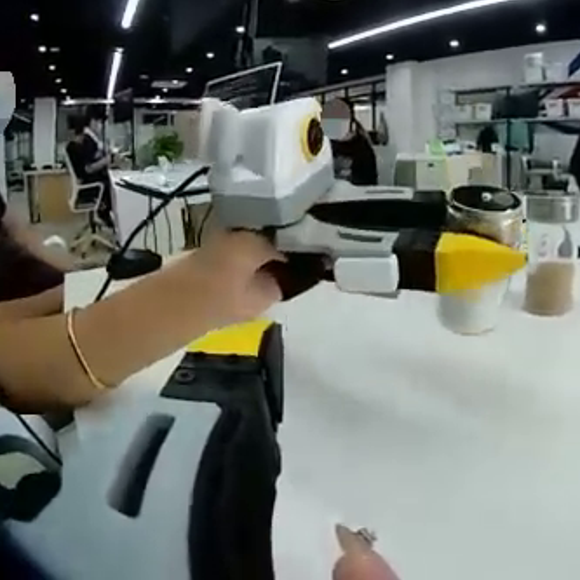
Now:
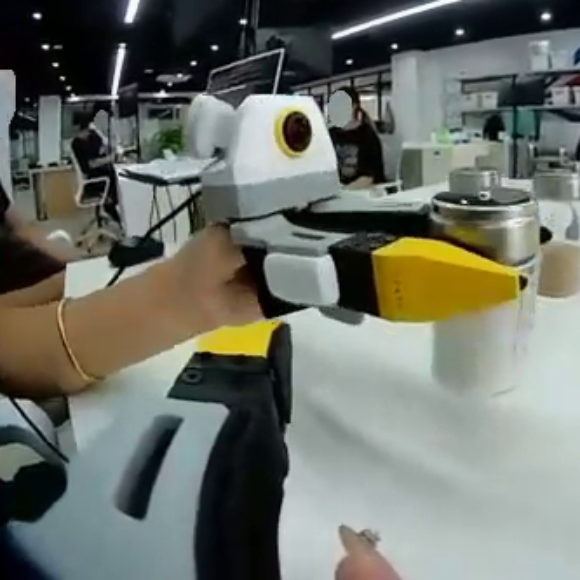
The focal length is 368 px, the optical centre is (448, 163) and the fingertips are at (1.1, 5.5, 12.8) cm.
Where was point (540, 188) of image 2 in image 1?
[533, 211]
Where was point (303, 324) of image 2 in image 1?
[298, 328]
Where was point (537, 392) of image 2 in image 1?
[532, 402]
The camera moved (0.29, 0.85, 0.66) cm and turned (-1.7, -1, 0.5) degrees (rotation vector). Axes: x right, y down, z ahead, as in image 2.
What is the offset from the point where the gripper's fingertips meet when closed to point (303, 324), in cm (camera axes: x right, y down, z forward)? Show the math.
In image 1: (298, 328)
Lens distortion: too large to triangulate
Estimated depth ≈ 29.0 cm
Right of the camera ≈ -13.0 cm
Down from the camera ≈ 14.6 cm
From the fingertips = (right, down, depth) - fingertips = (-13.0, 14.6, 29.0) - (1.1, 5.5, 12.8) = (-14.1, 9.1, 16.2) cm
Between the fingers? no
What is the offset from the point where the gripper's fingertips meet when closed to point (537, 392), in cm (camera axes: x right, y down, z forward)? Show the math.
In image 1: (532, 402)
Lens distortion: too large to triangulate
Estimated depth ≈ 19.7 cm
Right of the camera ≈ 5.7 cm
Down from the camera ≈ 14.7 cm
From the fingertips = (right, down, depth) - fingertips = (5.7, 14.7, 19.7) - (1.1, 5.5, 12.8) = (4.6, 9.2, 6.9) cm
Between the fingers? no
